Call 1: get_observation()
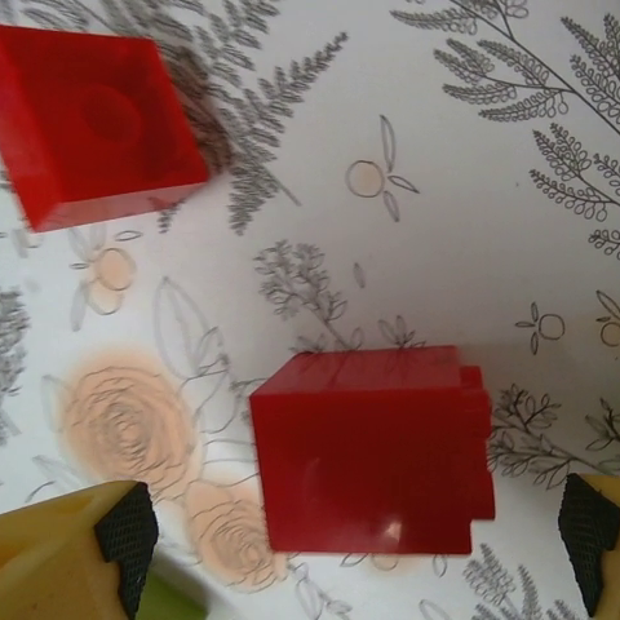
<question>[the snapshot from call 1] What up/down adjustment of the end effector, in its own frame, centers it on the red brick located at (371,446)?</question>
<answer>up by 1.3 centimetres</answer>
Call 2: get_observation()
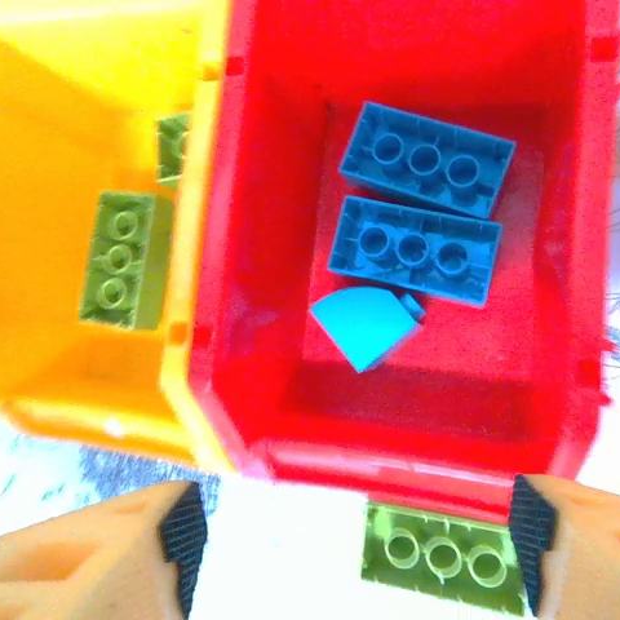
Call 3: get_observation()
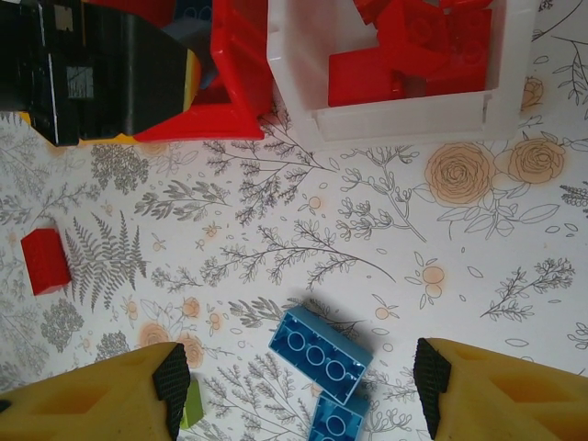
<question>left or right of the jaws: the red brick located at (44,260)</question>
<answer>left</answer>
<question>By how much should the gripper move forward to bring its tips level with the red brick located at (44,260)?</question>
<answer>24.6 centimetres</answer>
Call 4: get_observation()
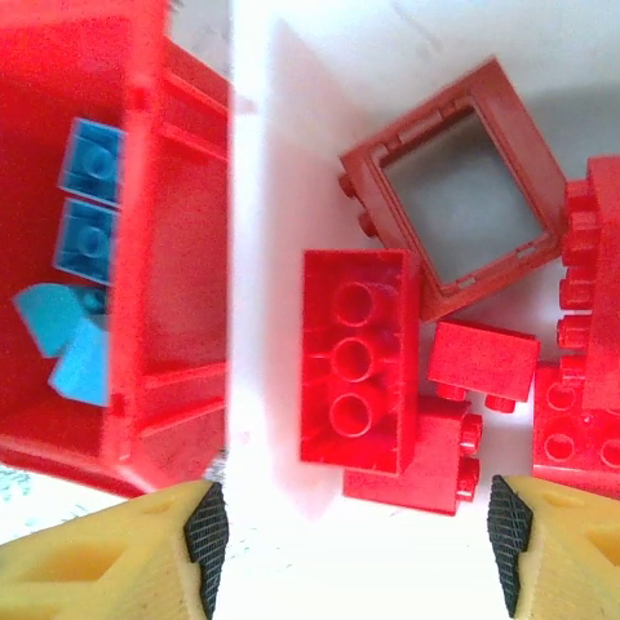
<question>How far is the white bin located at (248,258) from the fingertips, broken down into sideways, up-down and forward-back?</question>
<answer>left by 2.7 centimetres, up by 2.8 centimetres, forward by 5.5 centimetres</answer>
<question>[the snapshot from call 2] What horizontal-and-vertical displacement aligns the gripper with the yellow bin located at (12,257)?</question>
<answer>left by 14.8 centimetres, up by 0.0 centimetres</answer>
